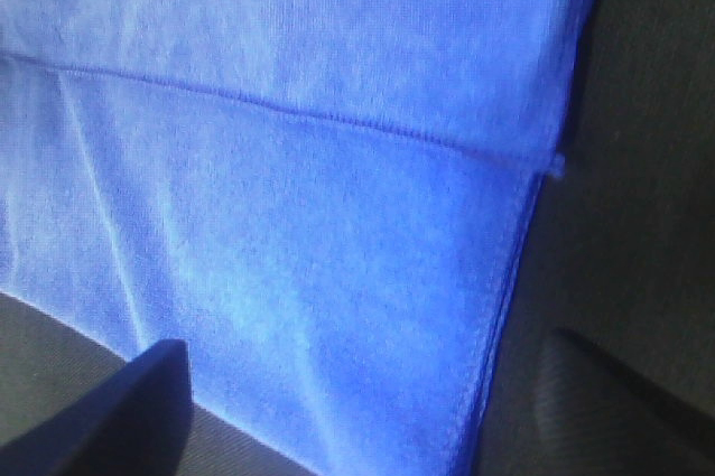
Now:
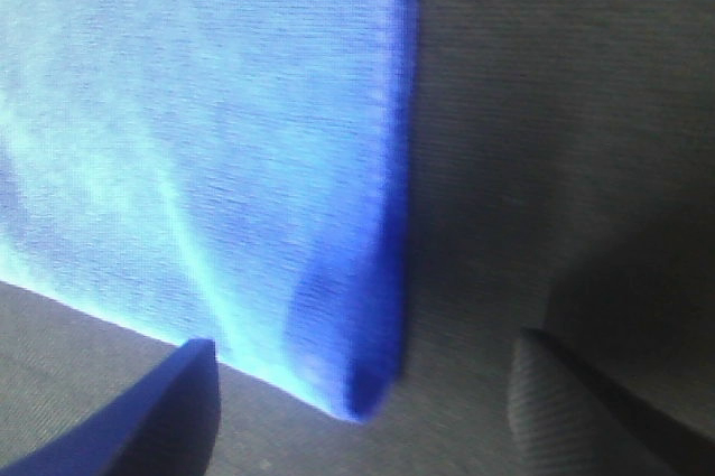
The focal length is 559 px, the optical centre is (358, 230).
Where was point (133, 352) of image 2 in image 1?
[243, 457]
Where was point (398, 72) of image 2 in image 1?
[488, 323]
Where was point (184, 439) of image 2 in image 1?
on the gripper
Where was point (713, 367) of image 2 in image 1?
out of view
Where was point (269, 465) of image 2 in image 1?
out of view
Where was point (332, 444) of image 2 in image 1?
out of view
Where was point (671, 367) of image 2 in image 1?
out of view
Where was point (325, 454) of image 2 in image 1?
out of view
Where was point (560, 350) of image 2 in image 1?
on the gripper
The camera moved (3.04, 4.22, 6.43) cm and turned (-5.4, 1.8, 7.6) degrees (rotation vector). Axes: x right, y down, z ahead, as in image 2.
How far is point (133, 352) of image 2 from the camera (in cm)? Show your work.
In image 1: (243, 457)
Lens distortion: small
With the camera's turn undone = (243, 457) rotated by (5.4, -1.8, -7.6) degrees = (256, 413)
Disparity in x = 256 - 133 = 123 px
Pixels from centre = 256 - 358 = -102 px
Depth = (focal length × move right - pixels from centre × move ahead) / disparity = (559 × 3.04 - (-102) × 6.43) / 123 = (1699.36 - (-655.86)) / 123 = 2355.22 / 123 = 19.1 cm
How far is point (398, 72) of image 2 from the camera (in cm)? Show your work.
In image 1: (488, 323)
Lens distortion: small
With the camera's turn undone = (488, 323) rotated by (5.4, -1.8, -7.6) degrees = (476, 253)
Disparity in y = 253 - 72 = 181 px
Pixels from centre = 253 - 230 = 23 px
Depth = (focal length × move down - pixels from centre × move ahead) / disparity = (559 × 4.22 - 23 × 6.43) / 181 = (2358.98 - 147.89) / 181 = 2211.09 / 181 = 12.2 cm
